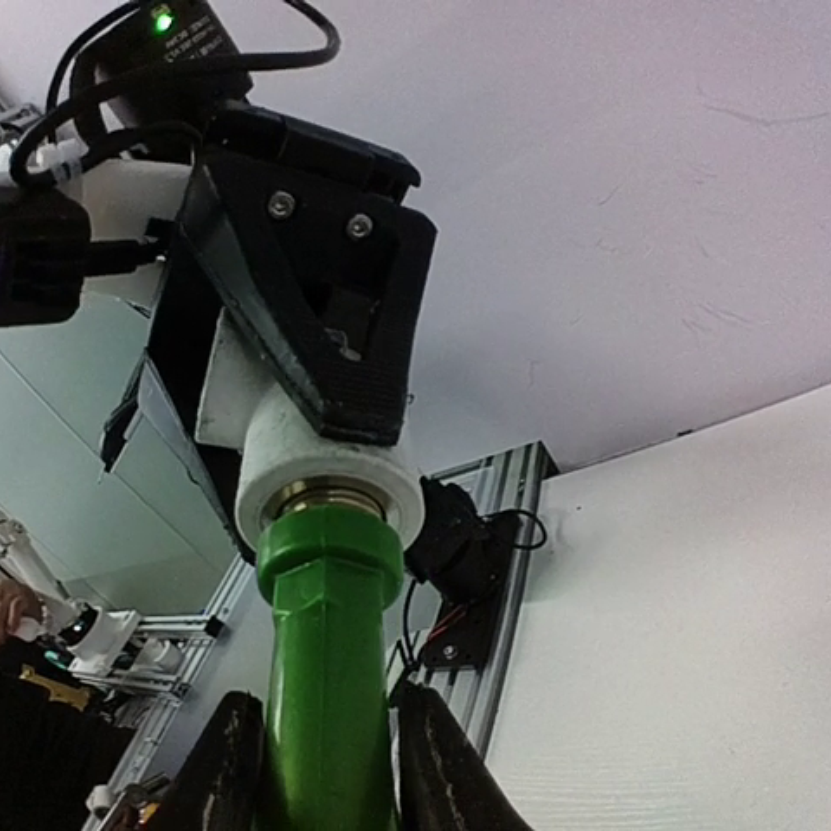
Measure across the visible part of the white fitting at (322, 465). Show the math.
True size ~ 3.1 cm
Edge pixels: (242, 466), (410, 464)
Apparent size = sqrt((410 - 242)**2 + (466 - 464)**2) = 168 px
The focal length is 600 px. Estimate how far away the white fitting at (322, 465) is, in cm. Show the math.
Distance = focal length * true size / apparent size = 600 * 3.1 / 168 = 11.1 cm
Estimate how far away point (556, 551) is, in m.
0.582
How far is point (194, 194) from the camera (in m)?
0.134
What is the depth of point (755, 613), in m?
0.369
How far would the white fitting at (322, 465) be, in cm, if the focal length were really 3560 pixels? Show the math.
Distance = focal length * true size / apparent size = 3560 * 3.1 / 168 = 65.7 cm
